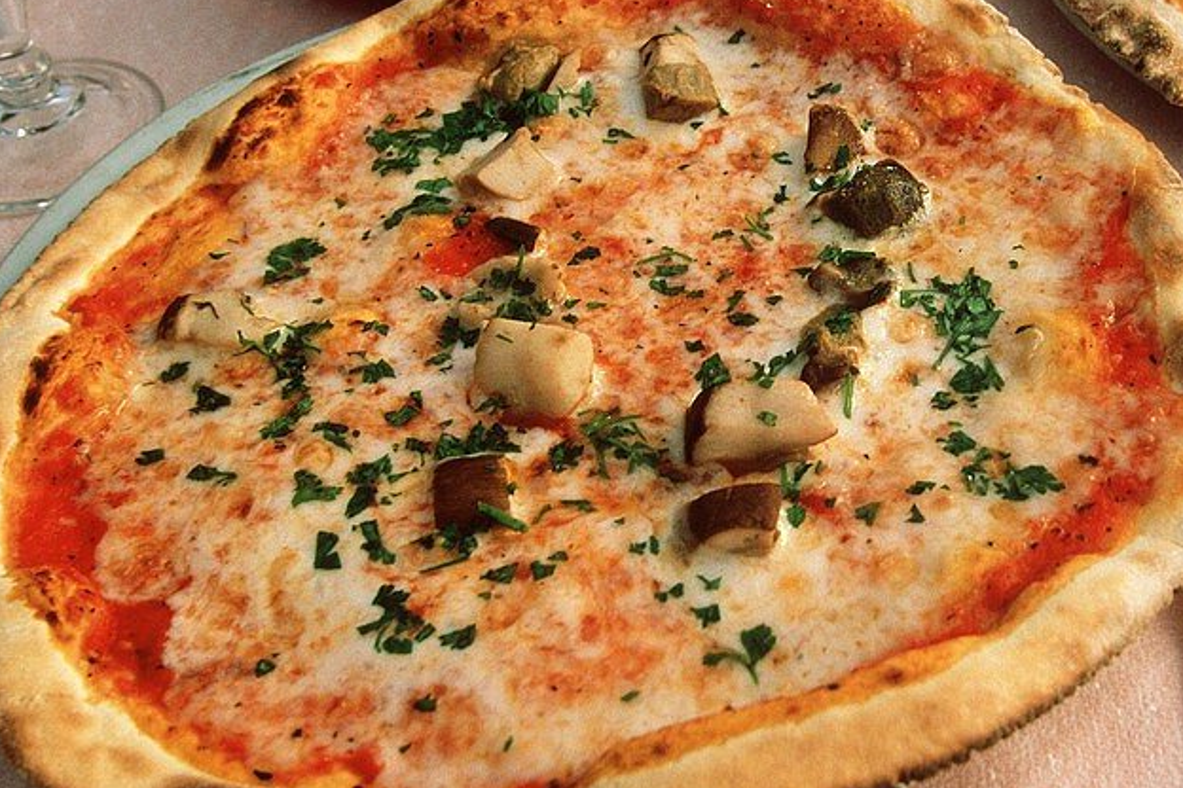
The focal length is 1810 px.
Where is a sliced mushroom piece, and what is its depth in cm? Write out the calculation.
Pixel: (755, 423)
Endpoints: (687, 432), (829, 417)
Apparent span = √((829 - 687)² + (432 - 417)²) = 143 px
Real span ≈ 3.2 cm
Depth = focal length × real span / apparent span = 1810 × 3.2 / 143 = 40.5 cm
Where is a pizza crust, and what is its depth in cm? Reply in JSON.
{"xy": [643, 777], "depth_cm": 34.5}
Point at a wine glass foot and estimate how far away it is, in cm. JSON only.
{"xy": [33, 139], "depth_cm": 51.5}
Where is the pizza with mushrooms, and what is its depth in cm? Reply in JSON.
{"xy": [582, 434], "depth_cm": 41.9}
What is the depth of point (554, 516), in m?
0.40
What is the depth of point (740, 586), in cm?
38.8
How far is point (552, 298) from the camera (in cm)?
44.3
